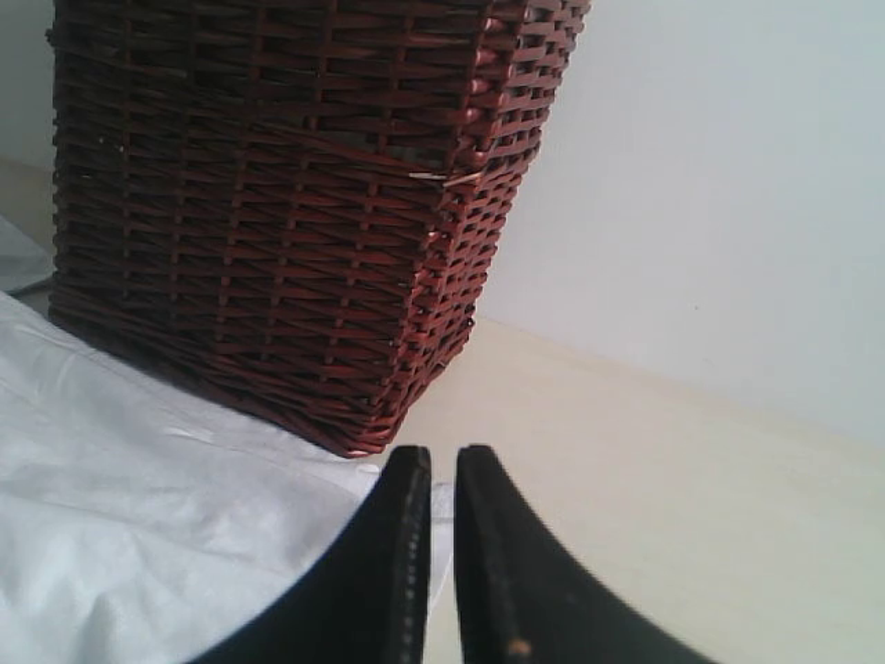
Is the horizontal gap from the white cloth at pixel x=163, y=512 to the right edge bigger than half the image width?
A: no
B: yes
Answer: B
Suppose the image were accidentally flipped left-to-right. On which side of centre would the white cloth at pixel x=163, y=512 then be, left or right?
A: right
B: left
Answer: A
If an object at the centre and the basket at pixel x=291, y=173 were listed from right to left, would the basket at pixel x=291, y=173 be listed after or before the centre object?
A: before
B: after
Answer: B
Would a gripper nudging the basket at pixel x=291, y=173 straight to the image's vertical midline push it left or right?
A: right
B: left
Answer: A
